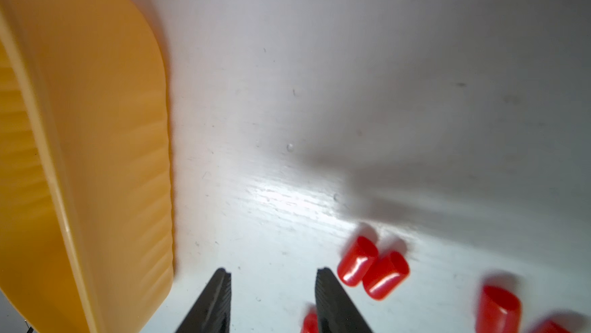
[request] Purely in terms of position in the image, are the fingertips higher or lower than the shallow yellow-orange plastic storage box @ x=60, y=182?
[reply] lower
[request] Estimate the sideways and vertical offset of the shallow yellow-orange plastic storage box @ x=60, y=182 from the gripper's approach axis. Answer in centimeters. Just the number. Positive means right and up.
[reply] -7.6, 4.2
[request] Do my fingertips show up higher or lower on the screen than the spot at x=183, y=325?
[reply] higher
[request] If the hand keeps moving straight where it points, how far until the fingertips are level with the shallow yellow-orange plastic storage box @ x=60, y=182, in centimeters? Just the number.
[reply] 0.5
